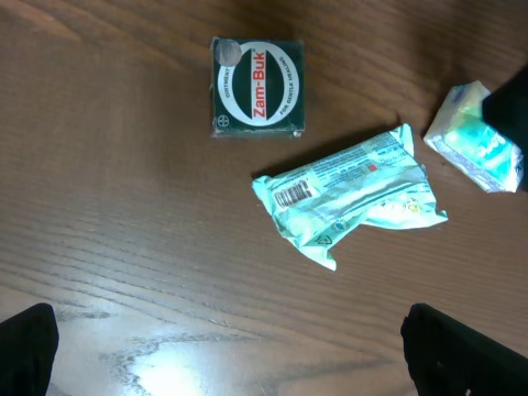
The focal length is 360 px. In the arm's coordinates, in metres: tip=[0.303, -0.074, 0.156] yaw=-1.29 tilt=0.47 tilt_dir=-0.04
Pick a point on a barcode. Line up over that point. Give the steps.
Barcode: at (297, 193)
Where the gripper would land: (189, 242)
Gap right in the picture: about 0.071 m
Gap up in the picture: about 0.037 m
Picture right, in the arm's axes = (cos(yaw), sin(yaw)) = (cos(-1.29), sin(-1.29)) = (0.277, -0.961)
Picture up, in the arm's axes = (-sin(yaw), cos(yaw)) = (0.961, 0.277)
Move = gap right * picture right + gap up * picture up = 0.071 * (0.277, -0.961) + 0.037 * (0.961, 0.277) = (0.055, -0.058) m
New position = tip + move = (0.303, -0.074) + (0.055, -0.058) = (0.358, -0.132) m
Length of the move = sqrt(0.055^2 + (-0.058)^2) = 0.080 m
Lined up to begin with (within 0.02 m)? 0.080 >= 0.02, so no
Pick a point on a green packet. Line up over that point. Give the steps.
Green packet: at (361, 187)
Where the gripper would land: (189, 242)
Gap right in the picture: about 0.112 m
Gap up in the picture: about 0.041 m
Picture right, in the arm's axes = (cos(yaw), sin(yaw)) = (cos(-1.29), sin(-1.29)) = (0.277, -0.961)
Picture up, in the arm's axes = (-sin(yaw), cos(yaw)) = (0.961, 0.277)
Move = gap right * picture right + gap up * picture up = 0.112 * (0.277, -0.961) + 0.041 * (0.961, 0.277) = (0.070, -0.096) m
New position = tip + move = (0.303, -0.074) + (0.070, -0.096) = (0.373, -0.170) m
Length of the move = sqrt(0.070^2 + (-0.096)^2) = 0.119 m
Lined up to begin with (within 0.02 m)? 0.119 >= 0.02, so no
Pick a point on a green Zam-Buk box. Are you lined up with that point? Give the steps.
Green Zam-Buk box: at (259, 65)
Where the gripper would land: (189, 242)
Gap right in the picture: about 0.042 m
Gap up in the picture: about 0.121 m
Picture right, in the arm's axes = (cos(yaw), sin(yaw)) = (cos(-1.29), sin(-1.29)) = (0.277, -0.961)
Picture up, in the arm's axes = (-sin(yaw), cos(yaw)) = (0.961, 0.277)
Move = gap right * picture right + gap up * picture up = 0.042 * (0.277, -0.961) + 0.121 * (0.961, 0.277) = (0.128, -0.007) m
New position = tip + move = (0.303, -0.074) + (0.128, -0.007) = (0.431, -0.081) m
Length of the move = sqrt(0.128^2 + (-0.007)^2) = 0.128 m
Lined up (within 0.02 m)? 0.128 >= 0.02, so no
